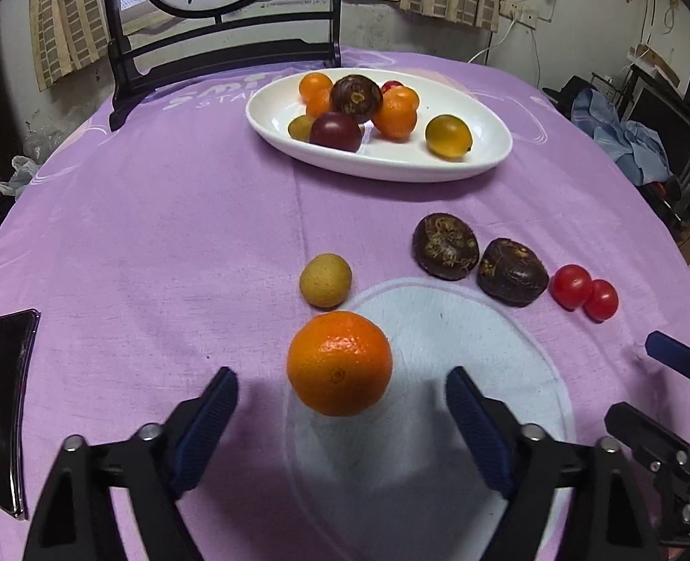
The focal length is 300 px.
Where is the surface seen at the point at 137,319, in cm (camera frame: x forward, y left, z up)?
(14.3, 12.0, -2.2)

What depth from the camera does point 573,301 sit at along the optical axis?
15.2 cm

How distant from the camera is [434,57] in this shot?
45.5 cm

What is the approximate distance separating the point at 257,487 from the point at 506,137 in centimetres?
32.3

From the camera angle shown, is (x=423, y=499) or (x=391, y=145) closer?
(x=423, y=499)

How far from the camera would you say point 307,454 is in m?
0.114

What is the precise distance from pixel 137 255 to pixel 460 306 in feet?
0.687

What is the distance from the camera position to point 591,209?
0.230 meters

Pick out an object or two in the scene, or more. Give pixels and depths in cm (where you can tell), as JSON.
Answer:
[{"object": "white plate", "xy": [394, 169], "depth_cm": 18.1}, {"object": "small yellow-brown fruit", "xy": [326, 280], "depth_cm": 14.3}, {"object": "black phone", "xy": [4, 411]}, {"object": "orange", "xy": [340, 364], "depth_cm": 10.7}]

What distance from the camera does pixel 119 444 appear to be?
58 mm

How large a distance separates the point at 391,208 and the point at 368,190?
2.4 centimetres

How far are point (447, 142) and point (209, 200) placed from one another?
0.193 metres

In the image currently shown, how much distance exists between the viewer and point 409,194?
21.4 cm

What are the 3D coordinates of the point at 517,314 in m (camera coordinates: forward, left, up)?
(0.159, -0.104, -0.020)

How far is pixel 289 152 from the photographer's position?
20.3 centimetres

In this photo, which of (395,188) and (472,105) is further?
(472,105)

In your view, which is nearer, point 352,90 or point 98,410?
point 98,410

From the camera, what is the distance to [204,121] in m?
0.272
